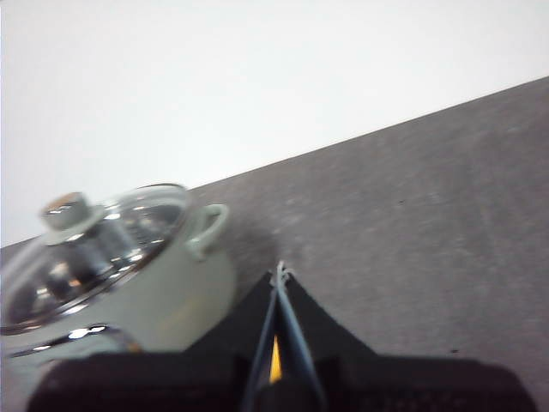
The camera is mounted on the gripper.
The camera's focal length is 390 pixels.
### Holding the gripper still, which way must the lid at <115, 251> be shifted, left or right as the camera sees it, to end up at the gripper?
right

### Compared with the spot now at the image centre, does the pot at <129, 274> slip out of the picture later or earlier when the camera turns left?
later

### Which vertical edge of the frame is not the closest one to the pot at <129, 274>, right or left?
right

